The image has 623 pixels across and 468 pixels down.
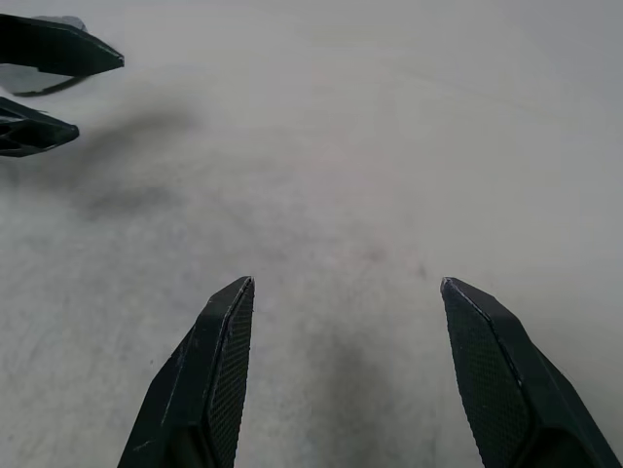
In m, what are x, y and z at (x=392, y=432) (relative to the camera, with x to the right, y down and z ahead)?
(0.028, 0.066, 0.125)

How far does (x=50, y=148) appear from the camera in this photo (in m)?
0.153

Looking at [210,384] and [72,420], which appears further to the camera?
[72,420]

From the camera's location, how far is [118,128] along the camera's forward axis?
0.721 feet

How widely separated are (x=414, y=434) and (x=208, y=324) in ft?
0.280

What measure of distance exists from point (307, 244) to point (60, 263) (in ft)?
0.367

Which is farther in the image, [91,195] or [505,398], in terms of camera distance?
[91,195]

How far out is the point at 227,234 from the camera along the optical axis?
0.589 ft

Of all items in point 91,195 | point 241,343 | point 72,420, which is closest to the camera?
point 241,343

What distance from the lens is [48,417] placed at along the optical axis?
5.39 inches

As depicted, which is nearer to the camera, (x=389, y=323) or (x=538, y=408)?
(x=538, y=408)

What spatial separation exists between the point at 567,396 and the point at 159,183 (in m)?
0.187

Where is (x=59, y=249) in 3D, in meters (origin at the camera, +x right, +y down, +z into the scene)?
(-0.115, 0.008, 0.177)

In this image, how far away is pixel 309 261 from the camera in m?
0.168

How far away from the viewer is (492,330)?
7.6 cm

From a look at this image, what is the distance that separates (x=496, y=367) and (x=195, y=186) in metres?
0.162

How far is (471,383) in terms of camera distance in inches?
3.26

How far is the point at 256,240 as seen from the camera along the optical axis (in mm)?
177

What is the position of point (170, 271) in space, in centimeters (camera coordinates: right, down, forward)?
(-6.0, 1.7, 17.0)

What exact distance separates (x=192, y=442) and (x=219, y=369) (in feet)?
0.042

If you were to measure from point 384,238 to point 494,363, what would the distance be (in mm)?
99

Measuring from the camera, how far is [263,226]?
18.1 centimetres

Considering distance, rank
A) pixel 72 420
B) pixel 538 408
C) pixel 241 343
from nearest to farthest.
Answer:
pixel 538 408
pixel 241 343
pixel 72 420
